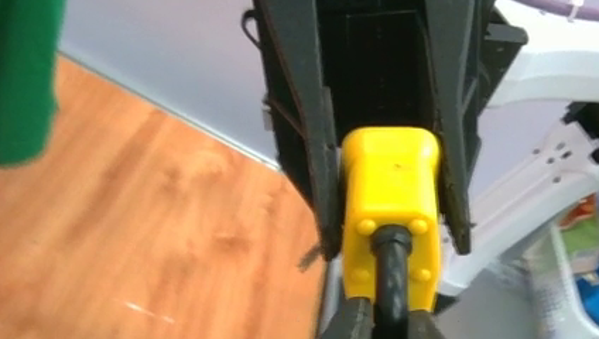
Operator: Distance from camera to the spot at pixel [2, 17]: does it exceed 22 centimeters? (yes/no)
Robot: yes
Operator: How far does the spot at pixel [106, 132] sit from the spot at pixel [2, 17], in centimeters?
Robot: 28.8 centimeters
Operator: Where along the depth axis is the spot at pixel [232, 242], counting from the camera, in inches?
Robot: 27.4 inches
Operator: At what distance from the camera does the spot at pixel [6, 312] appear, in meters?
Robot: 0.518 meters
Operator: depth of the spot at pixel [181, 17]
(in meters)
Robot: 0.823 meters
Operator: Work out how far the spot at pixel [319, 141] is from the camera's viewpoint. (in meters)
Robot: 0.175 meters
